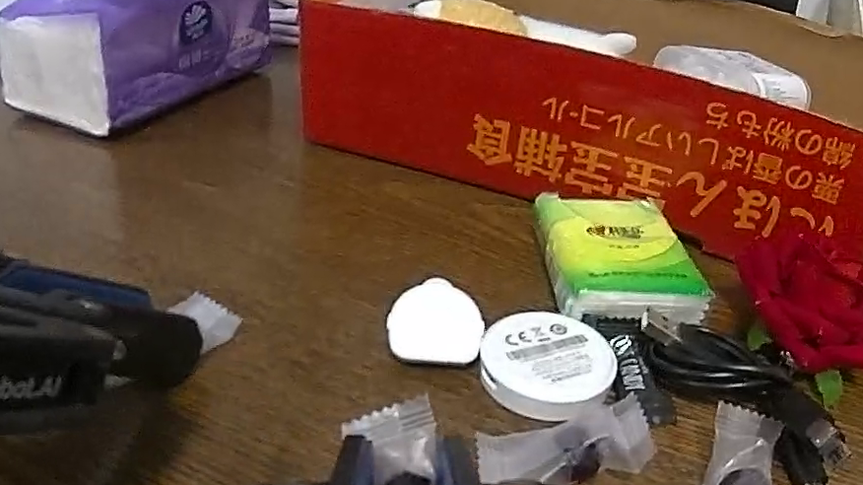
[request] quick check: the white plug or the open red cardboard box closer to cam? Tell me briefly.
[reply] I'd say the white plug.
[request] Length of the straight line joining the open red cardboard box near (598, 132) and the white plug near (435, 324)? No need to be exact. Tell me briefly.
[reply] roughly 113 millimetres
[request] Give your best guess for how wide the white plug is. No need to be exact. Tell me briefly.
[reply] 29 millimetres wide.
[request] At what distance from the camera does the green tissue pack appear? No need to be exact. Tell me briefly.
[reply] About 235 millimetres.
